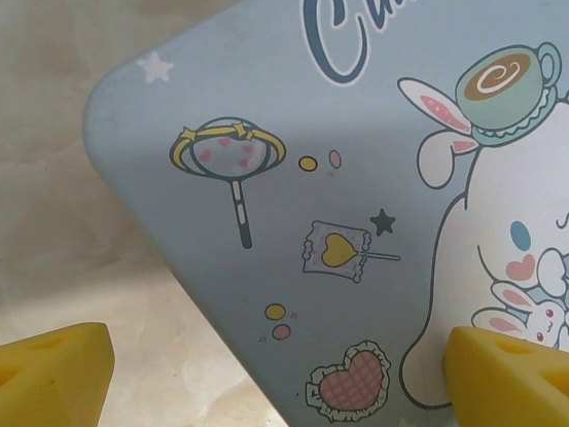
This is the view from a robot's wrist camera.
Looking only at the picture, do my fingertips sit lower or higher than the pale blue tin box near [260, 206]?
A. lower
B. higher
A
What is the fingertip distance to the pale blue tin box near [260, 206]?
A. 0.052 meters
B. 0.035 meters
B
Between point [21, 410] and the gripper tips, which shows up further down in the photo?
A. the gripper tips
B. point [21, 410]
B
